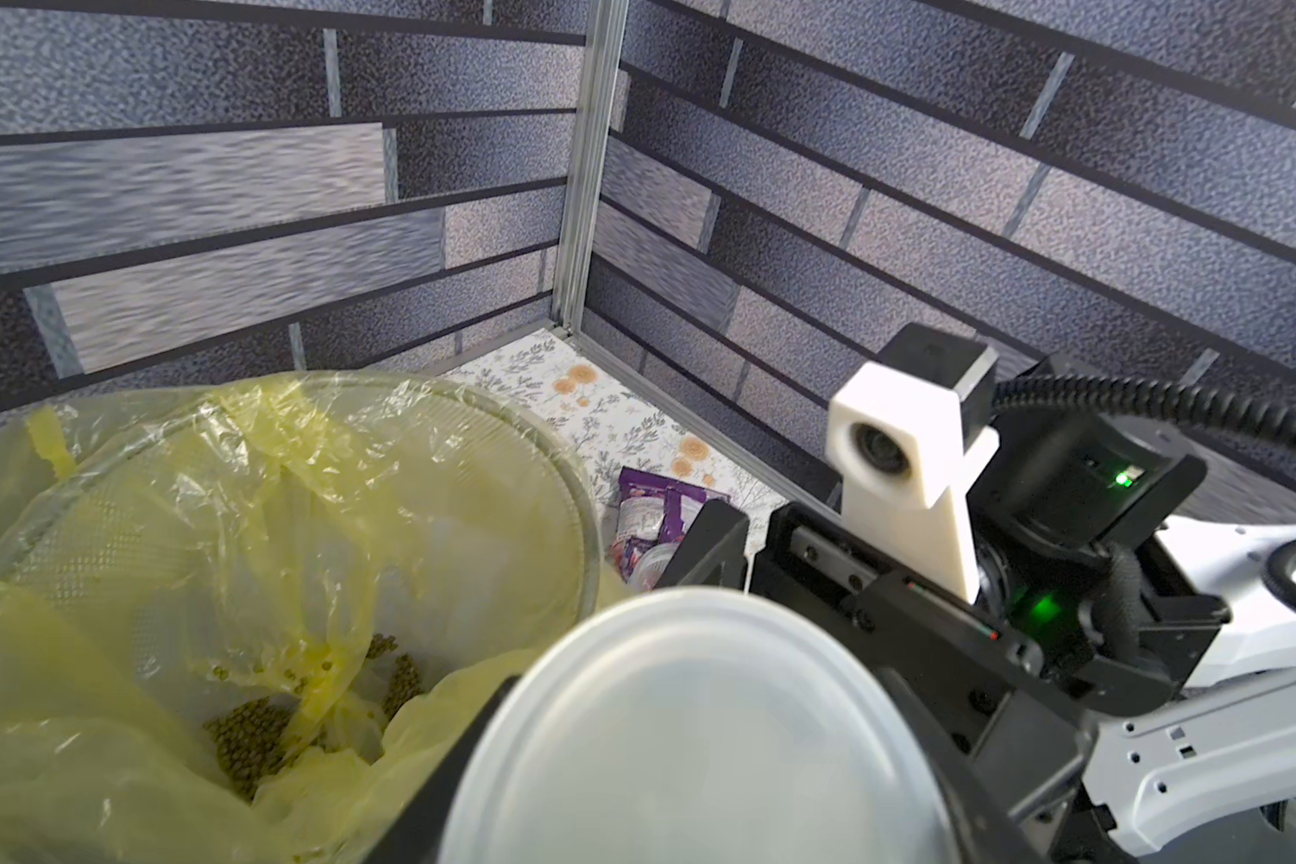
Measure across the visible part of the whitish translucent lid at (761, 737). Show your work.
Physical size ≈ 5.5 cm
Opposite edges: (482, 737), (912, 737)
Apparent size = 912 - 482 = 430 px
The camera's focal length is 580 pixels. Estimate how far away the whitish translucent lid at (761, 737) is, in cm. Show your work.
Depth = focal length × physical size / apparent size = 580 × 5.5 / 430 = 7.4 cm
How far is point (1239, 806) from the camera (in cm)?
35.4
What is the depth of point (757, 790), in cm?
7.4
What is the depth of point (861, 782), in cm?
7.3
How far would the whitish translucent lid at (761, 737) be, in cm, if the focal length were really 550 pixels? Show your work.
Depth = focal length × physical size / apparent size = 550 × 5.5 / 430 = 7.0 cm
